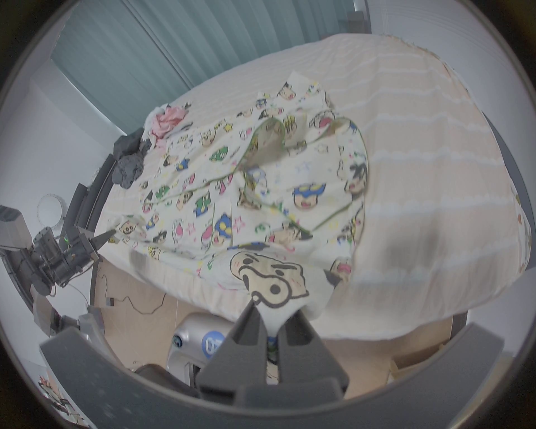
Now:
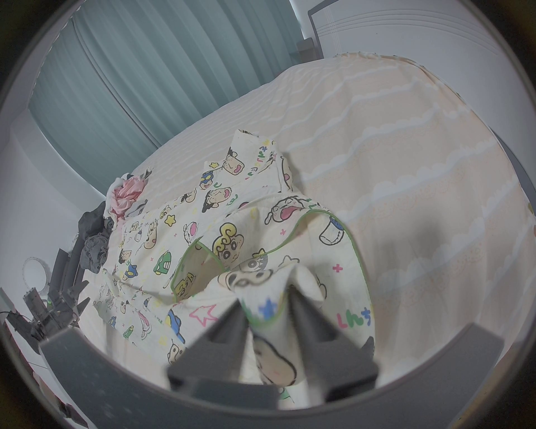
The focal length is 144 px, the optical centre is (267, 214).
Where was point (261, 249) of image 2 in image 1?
[303, 141]
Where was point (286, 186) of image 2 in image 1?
[326, 105]
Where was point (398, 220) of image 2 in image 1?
[389, 131]
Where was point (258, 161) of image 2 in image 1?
[306, 94]
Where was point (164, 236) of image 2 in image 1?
[219, 138]
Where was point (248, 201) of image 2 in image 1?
[301, 108]
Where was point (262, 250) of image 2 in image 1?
[304, 141]
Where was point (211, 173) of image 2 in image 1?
[264, 100]
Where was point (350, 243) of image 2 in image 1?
[359, 134]
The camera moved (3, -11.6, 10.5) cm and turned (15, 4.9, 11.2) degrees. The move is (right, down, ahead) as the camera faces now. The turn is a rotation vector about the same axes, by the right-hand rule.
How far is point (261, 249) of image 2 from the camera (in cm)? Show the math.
In image 1: (303, 141)
Lens distortion: too large to triangulate
Depth by eye ≈ 17.0 cm
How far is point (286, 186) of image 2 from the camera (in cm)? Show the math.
In image 1: (326, 105)
Lens distortion: too large to triangulate
Depth by eye ≈ 15.6 cm
